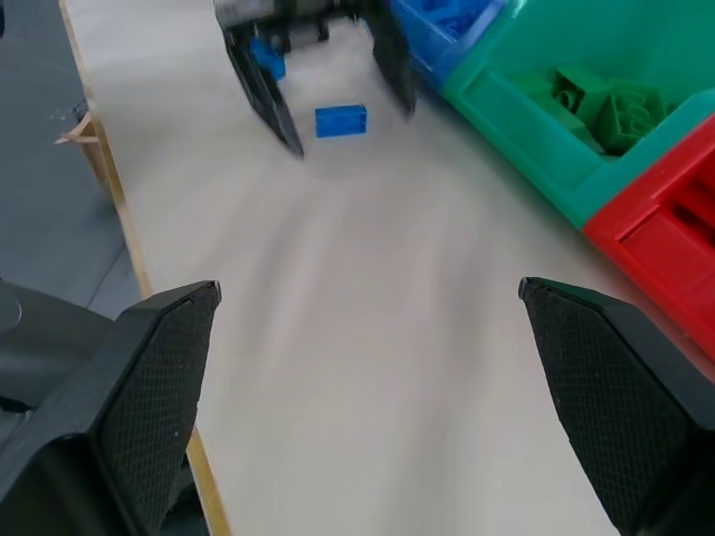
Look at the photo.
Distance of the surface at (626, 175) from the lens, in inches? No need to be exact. about 8 inches
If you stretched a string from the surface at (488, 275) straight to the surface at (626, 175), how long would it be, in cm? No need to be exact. about 7 centimeters
